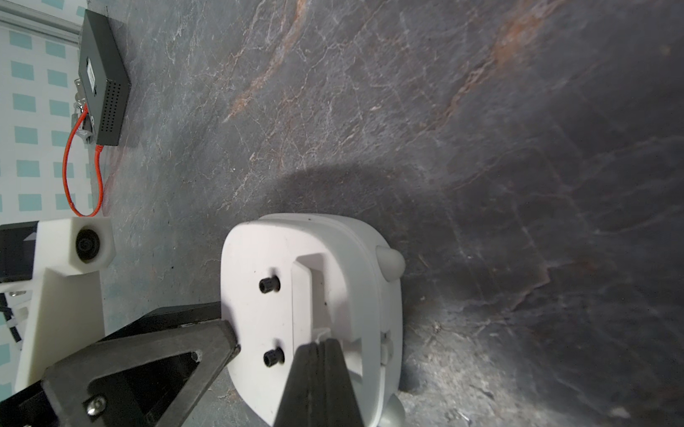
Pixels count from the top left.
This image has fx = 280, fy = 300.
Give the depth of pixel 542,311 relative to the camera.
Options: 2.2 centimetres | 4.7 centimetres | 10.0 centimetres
10.0 centimetres
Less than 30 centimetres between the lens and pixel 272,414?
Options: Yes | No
Yes
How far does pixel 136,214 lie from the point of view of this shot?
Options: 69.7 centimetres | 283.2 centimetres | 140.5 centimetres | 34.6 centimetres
34.6 centimetres
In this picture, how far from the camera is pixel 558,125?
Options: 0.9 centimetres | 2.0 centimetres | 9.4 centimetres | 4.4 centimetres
9.4 centimetres
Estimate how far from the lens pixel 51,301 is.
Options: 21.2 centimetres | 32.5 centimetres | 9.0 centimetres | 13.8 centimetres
13.8 centimetres
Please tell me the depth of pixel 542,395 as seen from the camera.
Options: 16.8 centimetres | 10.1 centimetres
10.1 centimetres
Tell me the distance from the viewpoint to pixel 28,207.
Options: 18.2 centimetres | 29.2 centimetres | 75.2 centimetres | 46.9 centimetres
46.9 centimetres
